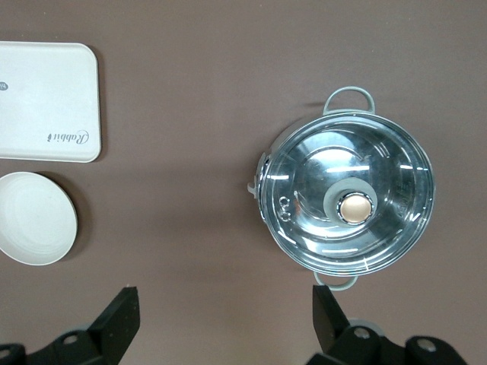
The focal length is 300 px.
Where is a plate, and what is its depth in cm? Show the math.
Position in the image: (34, 218)
Edge pixels: (38, 174), (38, 265)
Span in the image = 265 - 174 = 91 px
Physical span ≈ 19.4 cm
Distance from the camera = focal length × physical span / span in the image = 300 × 19.4 / 91 = 64.0 cm
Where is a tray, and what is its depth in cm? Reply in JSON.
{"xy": [46, 98], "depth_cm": 56.4}
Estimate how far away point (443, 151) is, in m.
0.520
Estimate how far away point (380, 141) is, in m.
0.453
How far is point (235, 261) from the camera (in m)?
0.594
